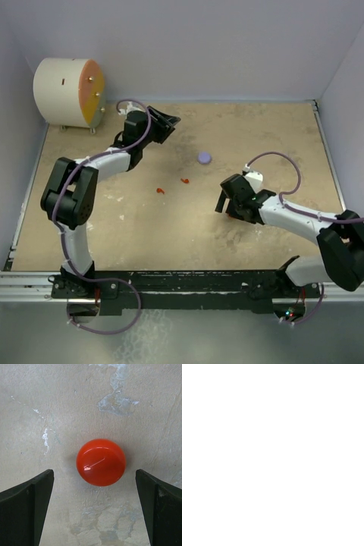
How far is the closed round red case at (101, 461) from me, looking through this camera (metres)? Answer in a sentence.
The estimated depth of the closed round red case at (101, 461) from the camera is 0.138 metres.

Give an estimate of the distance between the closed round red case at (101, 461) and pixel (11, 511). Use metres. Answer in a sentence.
Measured in 3D, the distance from the closed round red case at (101, 461) to pixel (11, 511) is 0.083 metres.

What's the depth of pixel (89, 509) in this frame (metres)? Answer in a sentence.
The distance between the lens and pixel (89, 509) is 0.185 metres.

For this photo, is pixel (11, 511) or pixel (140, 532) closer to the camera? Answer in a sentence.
The nearer to the camera, of pixel (11, 511) and pixel (140, 532), is pixel (11, 511).

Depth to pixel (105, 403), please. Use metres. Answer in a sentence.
Looking through the camera, pixel (105, 403) is about 0.142 metres away.

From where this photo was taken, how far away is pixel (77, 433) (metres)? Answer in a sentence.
The camera is separated from pixel (77, 433) by 0.155 metres.

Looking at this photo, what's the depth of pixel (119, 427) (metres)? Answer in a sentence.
The distance between the lens and pixel (119, 427) is 0.146 metres.

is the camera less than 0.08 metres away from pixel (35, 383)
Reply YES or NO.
NO

